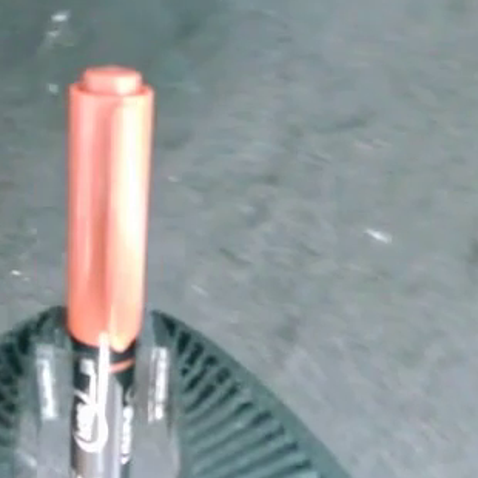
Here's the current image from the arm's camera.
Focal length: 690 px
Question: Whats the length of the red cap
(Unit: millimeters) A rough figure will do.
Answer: 49 mm

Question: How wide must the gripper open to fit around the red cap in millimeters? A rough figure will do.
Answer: 14 mm

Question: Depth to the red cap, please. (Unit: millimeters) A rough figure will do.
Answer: 119 mm

